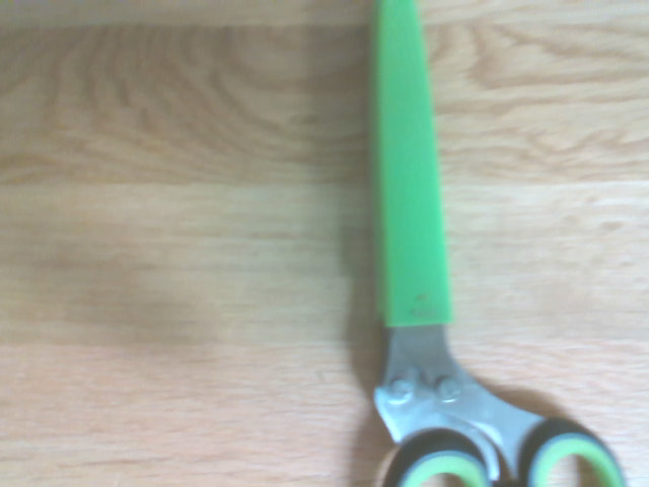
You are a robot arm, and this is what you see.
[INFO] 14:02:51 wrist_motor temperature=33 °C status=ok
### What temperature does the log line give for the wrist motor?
The log line gives a wrist motor temperature of 33 °C.

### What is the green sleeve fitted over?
The blades of the scissors

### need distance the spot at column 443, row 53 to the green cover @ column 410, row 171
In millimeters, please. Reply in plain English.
In the real scene, the spot at column 443, row 53 and the green cover @ column 410, row 171 are separated by 47 millimeters, point to point.

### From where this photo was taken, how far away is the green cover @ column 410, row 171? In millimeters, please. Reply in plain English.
The camera is separated from the green cover @ column 410, row 171 by 171 millimeters.

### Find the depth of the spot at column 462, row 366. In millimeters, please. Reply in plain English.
From the lens, the spot at column 462, row 366 is about 190 millimeters away.

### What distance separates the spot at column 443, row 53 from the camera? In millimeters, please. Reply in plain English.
The distance from the camera to the spot at column 443, row 53 is 193 millimeters.

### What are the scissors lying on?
The scissors are lying on a light brown wooden surface.

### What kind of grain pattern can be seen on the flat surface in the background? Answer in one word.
Wood

